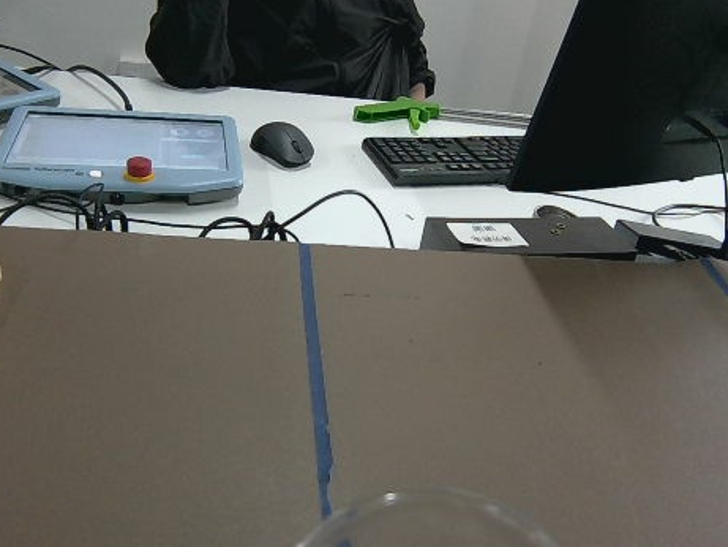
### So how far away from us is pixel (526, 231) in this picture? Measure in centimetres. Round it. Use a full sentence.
The camera sees pixel (526, 231) at a depth of 82 centimetres.

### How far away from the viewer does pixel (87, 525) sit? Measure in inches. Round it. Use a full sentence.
The distance between the lens and pixel (87, 525) is 15 inches.

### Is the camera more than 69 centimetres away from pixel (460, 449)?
no

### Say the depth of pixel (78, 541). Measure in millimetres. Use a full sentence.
Along the camera's viewing axis, pixel (78, 541) is 377 millimetres out.

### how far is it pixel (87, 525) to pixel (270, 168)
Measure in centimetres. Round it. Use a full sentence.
The distance from pixel (87, 525) to pixel (270, 168) is 68 centimetres.

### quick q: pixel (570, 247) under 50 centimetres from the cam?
no

